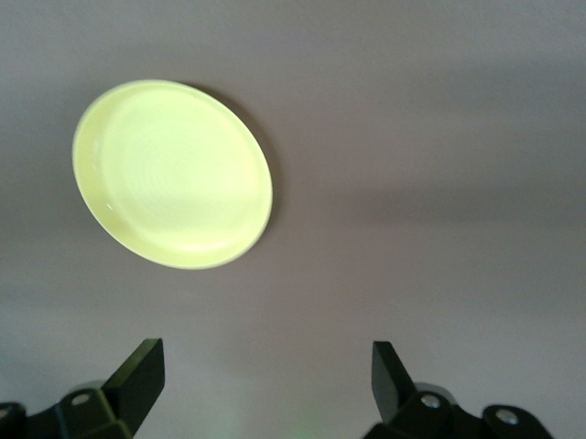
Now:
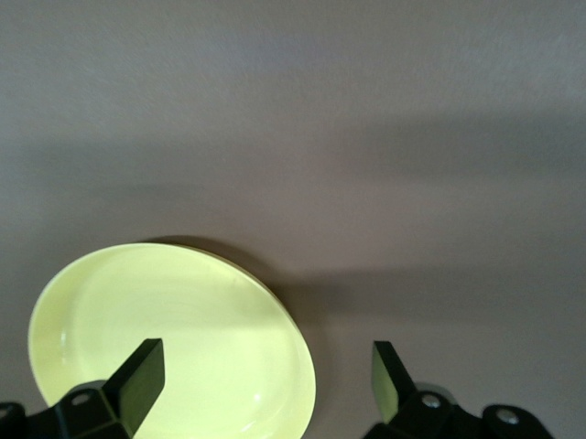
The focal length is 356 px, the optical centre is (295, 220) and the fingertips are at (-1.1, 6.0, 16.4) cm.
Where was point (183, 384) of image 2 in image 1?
[182, 199]
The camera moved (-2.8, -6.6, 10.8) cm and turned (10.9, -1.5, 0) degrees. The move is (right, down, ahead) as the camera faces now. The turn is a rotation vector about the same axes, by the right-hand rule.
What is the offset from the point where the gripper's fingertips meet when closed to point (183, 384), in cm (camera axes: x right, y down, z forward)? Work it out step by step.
In image 1: (182, 199)
Lens distortion: small
Without the rotation = (182, 199) rotated by (-10.9, 1.5, 0) degrees = (191, 267)
Shift in y = 267 - 384 = -117 px
Pixels from centre = 267 - 220 = 47 px
Depth = (focal length * move down - pixels from centre * move ahead) / shift = (356 * (-6.6) - 47 * 10.8) / (-117) = (-2349.6 - 507.6) / (-117) = -2857.2 / (-117) = 24.4 cm
Right of the camera ≈ -7.7 cm
Down from the camera ≈ 11.4 cm
From the fingertips = (right, down, depth) - fingertips = (-7.7, 11.4, 24.4) - (-1.1, 6.0, 16.4) = (-6.6, 5.4, 8.0) cm
Between the fingers? no
